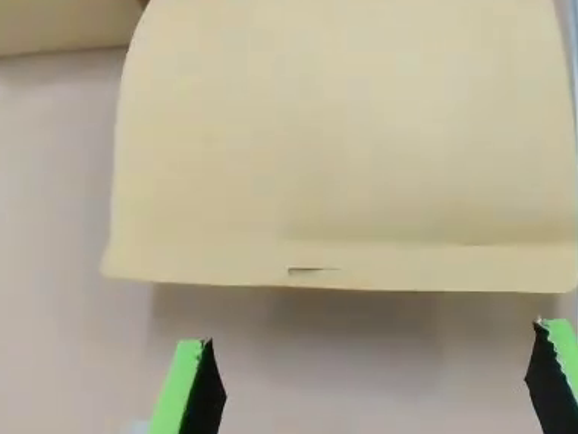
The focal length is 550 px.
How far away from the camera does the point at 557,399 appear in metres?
0.110

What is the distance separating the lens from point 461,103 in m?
0.258

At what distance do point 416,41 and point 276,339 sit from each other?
19.1 cm

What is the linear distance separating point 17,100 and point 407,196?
0.380 meters

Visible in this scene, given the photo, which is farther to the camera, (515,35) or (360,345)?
(360,345)

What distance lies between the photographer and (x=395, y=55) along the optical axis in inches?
11.02

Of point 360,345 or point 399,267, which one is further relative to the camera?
point 360,345

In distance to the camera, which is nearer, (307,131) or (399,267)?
(399,267)

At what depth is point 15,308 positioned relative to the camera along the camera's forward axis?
380 millimetres

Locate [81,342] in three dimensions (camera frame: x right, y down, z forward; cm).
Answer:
(-14.5, 8.6, 35.8)

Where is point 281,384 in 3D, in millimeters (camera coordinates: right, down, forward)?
(-6, 100, 318)

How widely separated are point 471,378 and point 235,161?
179mm

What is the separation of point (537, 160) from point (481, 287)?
67 millimetres

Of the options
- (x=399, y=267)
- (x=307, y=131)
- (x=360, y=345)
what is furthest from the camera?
(x=360, y=345)

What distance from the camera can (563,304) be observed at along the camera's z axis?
29.5 cm

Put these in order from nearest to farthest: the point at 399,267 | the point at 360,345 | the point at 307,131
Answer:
1. the point at 399,267
2. the point at 307,131
3. the point at 360,345

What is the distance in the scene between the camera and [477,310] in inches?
12.12

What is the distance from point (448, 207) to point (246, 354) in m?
0.158

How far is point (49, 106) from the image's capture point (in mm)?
443

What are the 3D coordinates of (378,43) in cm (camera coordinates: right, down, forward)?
(4.7, -9.4, 28.6)

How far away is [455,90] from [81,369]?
0.295 metres

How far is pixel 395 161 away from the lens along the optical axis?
10.18 inches

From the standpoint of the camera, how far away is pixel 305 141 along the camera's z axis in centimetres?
27.6
